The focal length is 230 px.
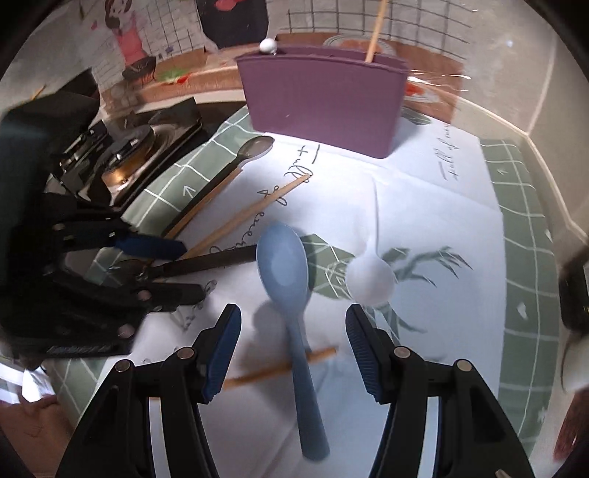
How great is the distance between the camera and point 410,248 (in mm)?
164

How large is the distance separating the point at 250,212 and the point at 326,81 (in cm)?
14.6

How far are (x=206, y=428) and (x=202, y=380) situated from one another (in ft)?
0.285

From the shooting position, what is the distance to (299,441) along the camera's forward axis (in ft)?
0.333

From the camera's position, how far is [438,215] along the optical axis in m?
0.176

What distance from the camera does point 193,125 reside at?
0.279 m

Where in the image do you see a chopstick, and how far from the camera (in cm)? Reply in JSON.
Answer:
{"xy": [280, 367], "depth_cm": 12.7}

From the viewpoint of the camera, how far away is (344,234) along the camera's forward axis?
0.176 meters

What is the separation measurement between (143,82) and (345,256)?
0.754 metres

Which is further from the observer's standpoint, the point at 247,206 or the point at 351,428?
the point at 247,206

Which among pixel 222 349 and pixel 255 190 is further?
pixel 255 190

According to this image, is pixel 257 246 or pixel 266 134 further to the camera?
pixel 266 134

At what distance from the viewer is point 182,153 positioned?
0.259 metres

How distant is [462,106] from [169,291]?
1.417ft

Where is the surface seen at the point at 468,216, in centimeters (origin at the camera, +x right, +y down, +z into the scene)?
(17.2, -3.3, 17.3)

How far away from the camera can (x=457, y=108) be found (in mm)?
231

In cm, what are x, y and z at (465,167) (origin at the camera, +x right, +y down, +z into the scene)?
(21.6, -10.3, 20.9)

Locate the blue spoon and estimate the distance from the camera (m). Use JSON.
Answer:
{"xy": [285, 279], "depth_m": 0.145}

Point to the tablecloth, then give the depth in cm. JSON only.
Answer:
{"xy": [460, 228], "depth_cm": 16.8}

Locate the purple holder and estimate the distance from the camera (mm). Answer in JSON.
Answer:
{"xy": [324, 99], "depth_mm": 189}

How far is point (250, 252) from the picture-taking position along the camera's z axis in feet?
0.552
